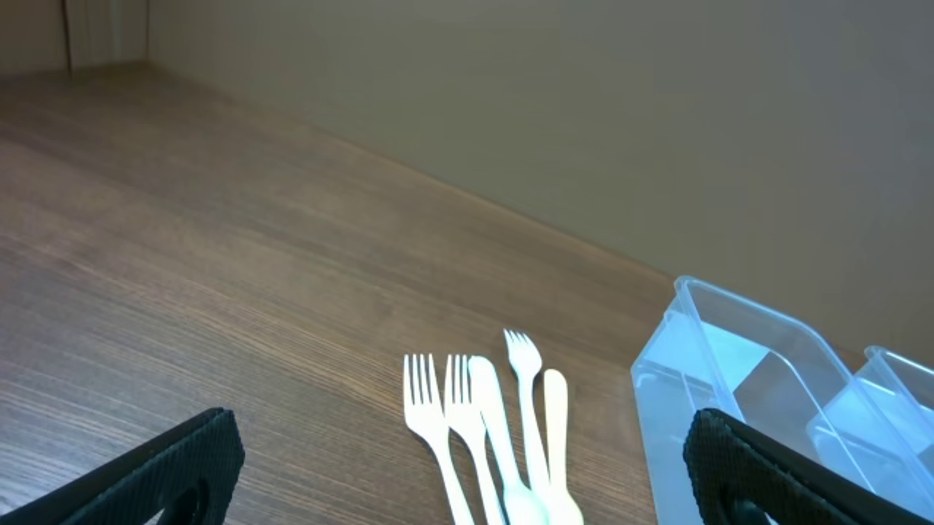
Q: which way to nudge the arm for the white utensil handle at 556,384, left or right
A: Right.
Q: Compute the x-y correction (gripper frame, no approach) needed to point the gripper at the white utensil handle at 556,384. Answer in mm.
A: 69 mm right / 175 mm down.
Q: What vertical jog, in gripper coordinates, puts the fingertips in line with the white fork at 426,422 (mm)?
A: 153 mm down.
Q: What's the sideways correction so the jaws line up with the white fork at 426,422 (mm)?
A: 26 mm left.
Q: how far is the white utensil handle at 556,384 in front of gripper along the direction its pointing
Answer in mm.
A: Roughly 219 mm.
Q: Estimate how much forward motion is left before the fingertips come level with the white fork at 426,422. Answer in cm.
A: Roughly 15.7 cm.
